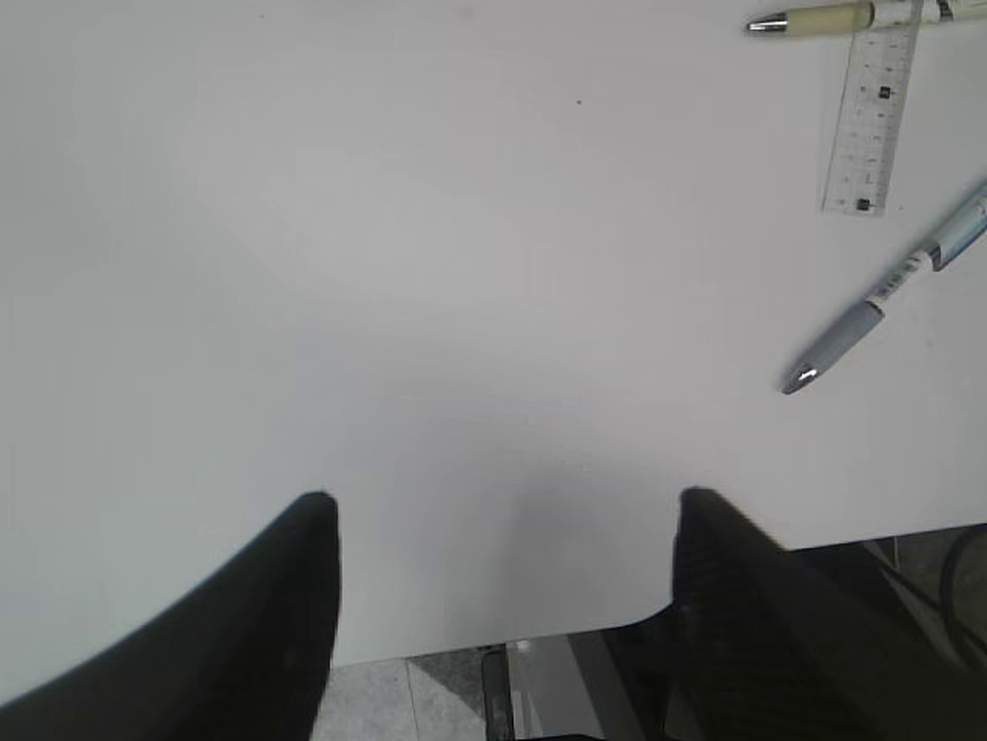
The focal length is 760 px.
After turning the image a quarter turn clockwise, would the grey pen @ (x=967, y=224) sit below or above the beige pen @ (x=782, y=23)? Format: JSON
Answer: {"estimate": "below"}
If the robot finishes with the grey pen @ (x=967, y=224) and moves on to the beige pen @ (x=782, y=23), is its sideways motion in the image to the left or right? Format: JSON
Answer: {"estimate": "left"}
